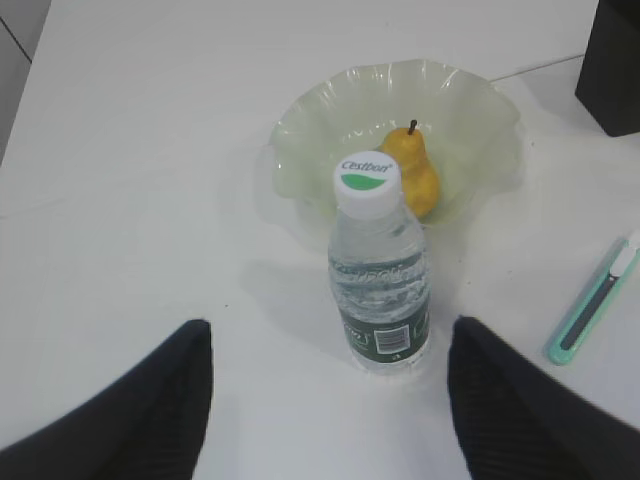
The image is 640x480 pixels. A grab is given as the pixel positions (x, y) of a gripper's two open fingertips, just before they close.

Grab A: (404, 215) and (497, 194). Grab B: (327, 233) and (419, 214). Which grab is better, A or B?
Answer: B

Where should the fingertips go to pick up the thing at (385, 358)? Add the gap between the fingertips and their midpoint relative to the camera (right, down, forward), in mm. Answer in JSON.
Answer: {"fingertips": [[298, 227], [449, 220]], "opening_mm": 76, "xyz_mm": [26, 0, 248]}

